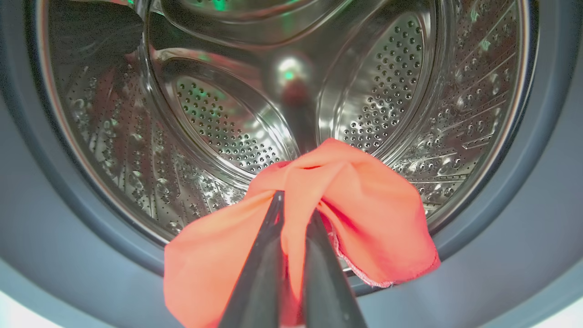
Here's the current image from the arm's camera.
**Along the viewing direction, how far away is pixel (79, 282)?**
13.9 cm

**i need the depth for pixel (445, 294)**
13.6 cm

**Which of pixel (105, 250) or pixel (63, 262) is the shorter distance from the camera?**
pixel (63, 262)

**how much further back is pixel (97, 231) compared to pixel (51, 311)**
4.4 cm

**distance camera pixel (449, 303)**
13.2 cm

